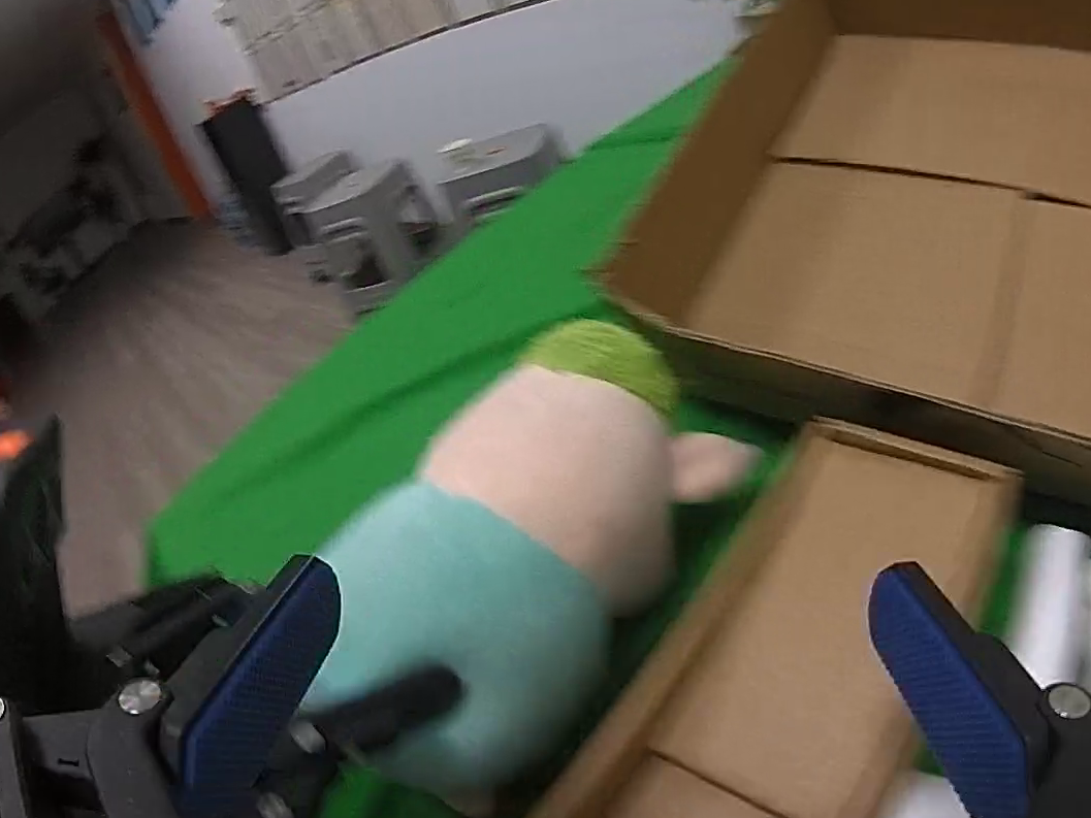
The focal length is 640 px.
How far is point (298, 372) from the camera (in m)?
2.065
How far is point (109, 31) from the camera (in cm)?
371.5
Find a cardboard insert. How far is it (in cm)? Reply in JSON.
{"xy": [1087, 230], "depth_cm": 25.8}
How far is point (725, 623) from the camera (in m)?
0.198
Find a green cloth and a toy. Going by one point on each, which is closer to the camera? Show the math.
Green cloth: pixel (347, 431), depth ≈ 43.6 cm
Toy: pixel (531, 528), depth ≈ 19.5 cm
Compare the depths: 19.5 < 43.6
Closer to the camera: toy
